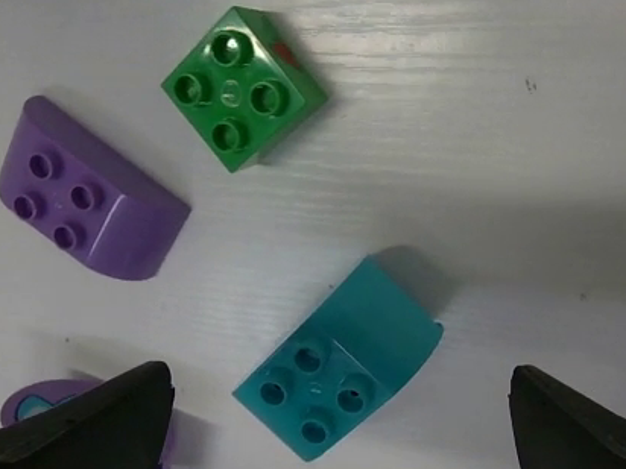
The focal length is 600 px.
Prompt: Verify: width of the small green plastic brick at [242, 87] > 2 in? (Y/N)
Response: N

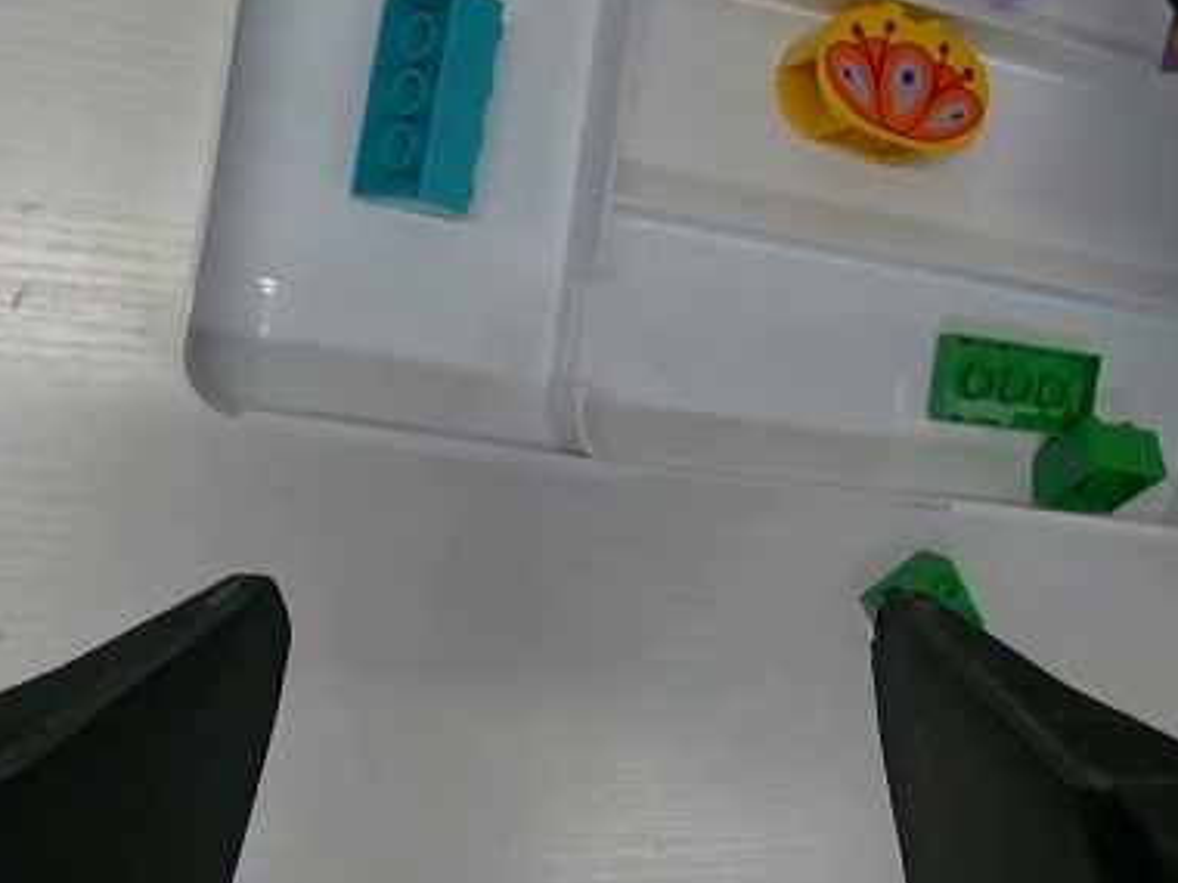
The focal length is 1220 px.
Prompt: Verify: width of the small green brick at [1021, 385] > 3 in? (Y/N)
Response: N

